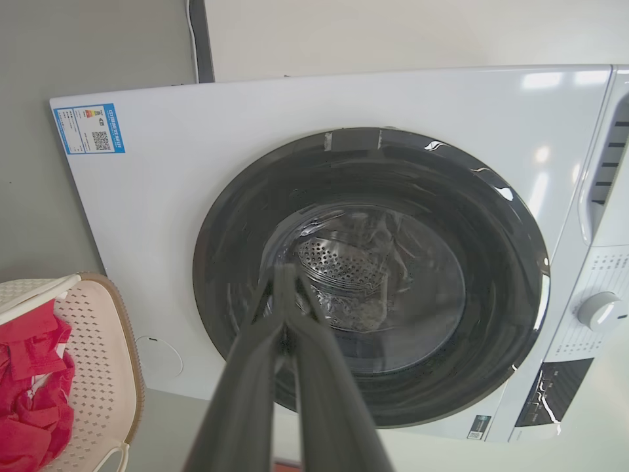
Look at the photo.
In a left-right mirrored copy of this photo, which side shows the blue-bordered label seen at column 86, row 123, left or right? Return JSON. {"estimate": "right"}
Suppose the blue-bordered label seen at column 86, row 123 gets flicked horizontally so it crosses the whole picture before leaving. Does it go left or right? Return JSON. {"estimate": "right"}
